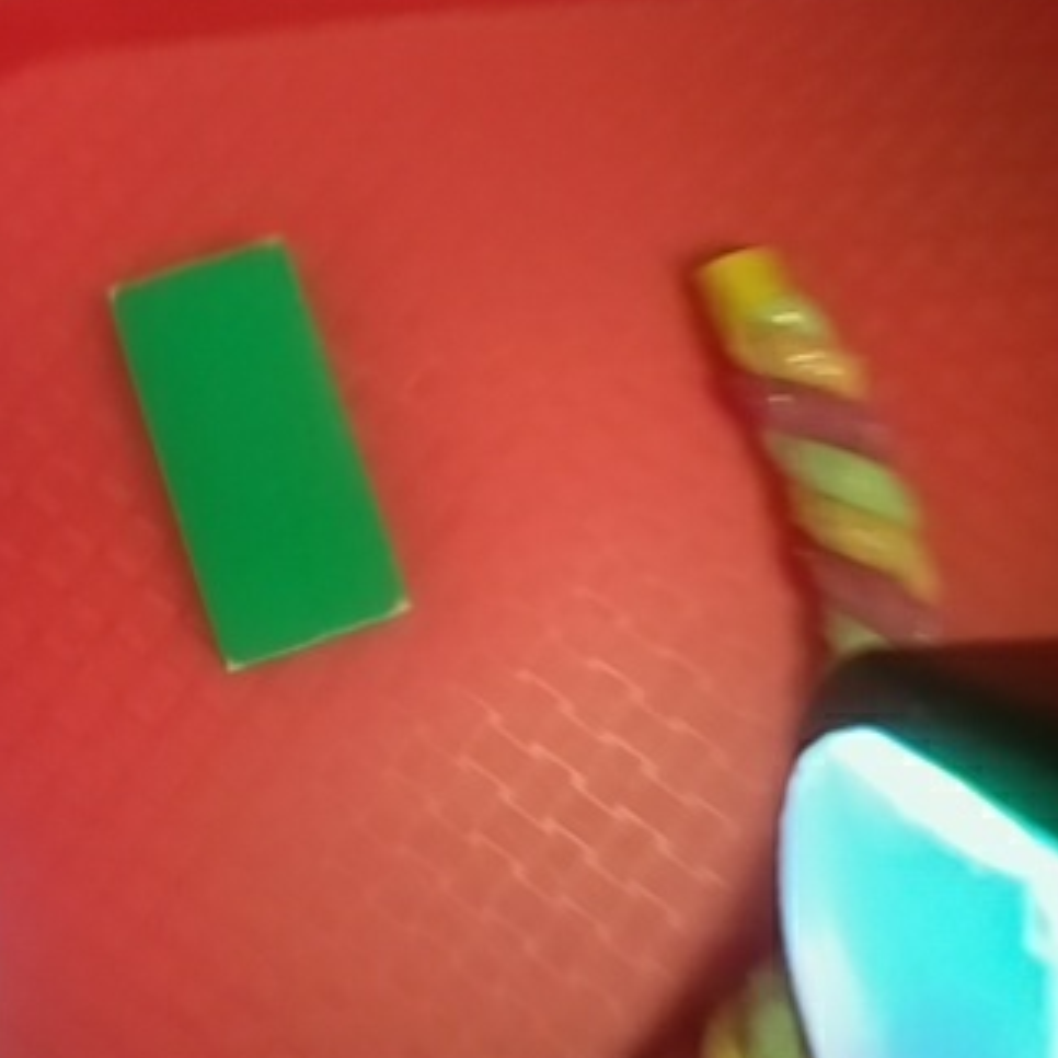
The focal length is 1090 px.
will need to grip the green block at (287,543), how wide is it
Round it.
around 0.03 m
Longest side of the green block at (287,543) — how long? Round it.
around 0.06 m
Please estimate how far the red tray at (376,895) lies from the green block at (287,543). Round it.
around 0.06 m
